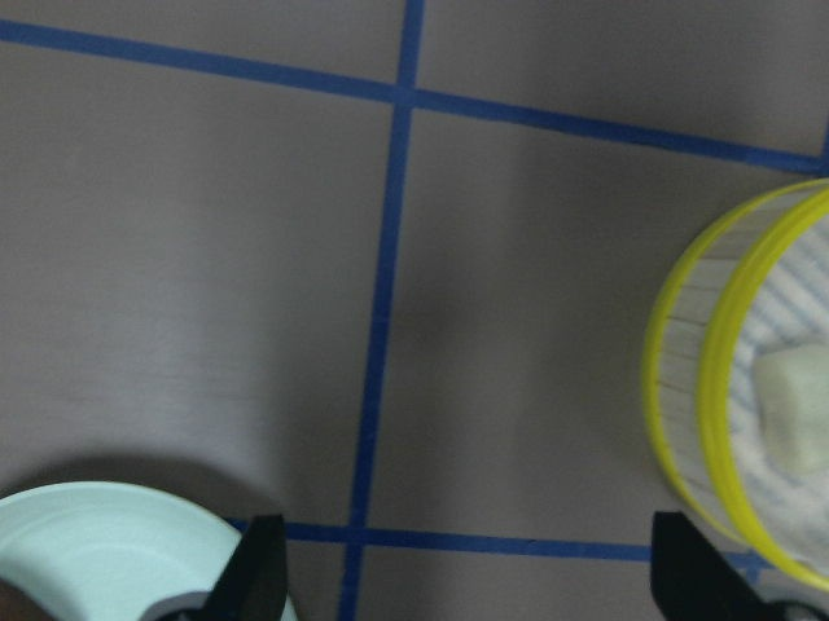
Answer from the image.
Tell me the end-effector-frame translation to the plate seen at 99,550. 180 mm left, 84 mm down, 146 mm forward
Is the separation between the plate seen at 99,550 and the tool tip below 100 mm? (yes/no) No
